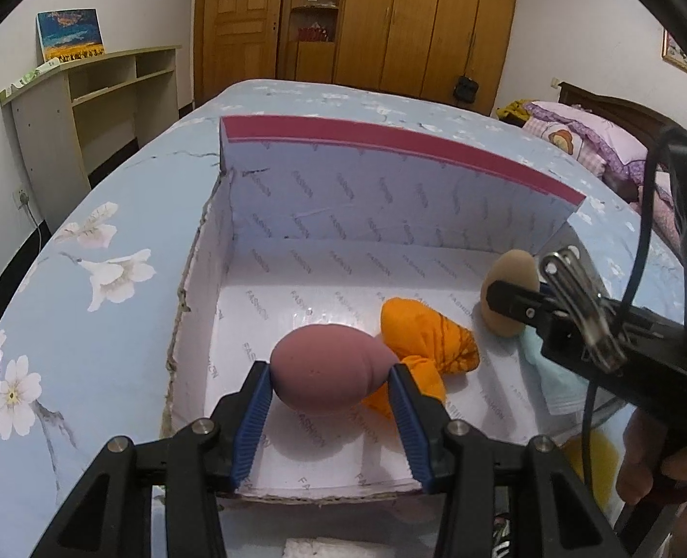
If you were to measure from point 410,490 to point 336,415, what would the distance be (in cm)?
6.2

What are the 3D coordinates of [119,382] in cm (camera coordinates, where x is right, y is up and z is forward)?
(-11.9, -5.4, 11.8)

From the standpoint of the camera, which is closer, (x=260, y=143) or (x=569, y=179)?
(x=260, y=143)

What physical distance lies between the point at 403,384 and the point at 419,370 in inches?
1.22

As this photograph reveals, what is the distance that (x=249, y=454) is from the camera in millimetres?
75

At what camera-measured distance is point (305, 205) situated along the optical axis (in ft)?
0.62

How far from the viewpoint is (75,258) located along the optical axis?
0.557 feet

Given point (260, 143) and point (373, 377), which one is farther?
point (260, 143)

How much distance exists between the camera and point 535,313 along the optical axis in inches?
5.18

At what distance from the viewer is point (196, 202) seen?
0.784 feet

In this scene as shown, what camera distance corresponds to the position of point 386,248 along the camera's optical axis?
8.56 inches

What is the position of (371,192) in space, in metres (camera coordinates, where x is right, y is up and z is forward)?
(0.018, 0.056, 0.187)

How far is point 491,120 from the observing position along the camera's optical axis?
1.13 metres

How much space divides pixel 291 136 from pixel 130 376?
15.7 cm

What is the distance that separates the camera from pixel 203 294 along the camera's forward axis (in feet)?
0.44

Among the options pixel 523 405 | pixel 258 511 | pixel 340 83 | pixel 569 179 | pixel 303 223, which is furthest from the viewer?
pixel 340 83

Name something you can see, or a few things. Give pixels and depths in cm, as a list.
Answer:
- blue flowered sheet (99, 302): 14.6 cm
- open white box (342, 205): 19.3 cm
- pink egg-shaped sponge (326, 371): 10.6 cm

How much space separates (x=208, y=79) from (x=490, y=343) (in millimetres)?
3464
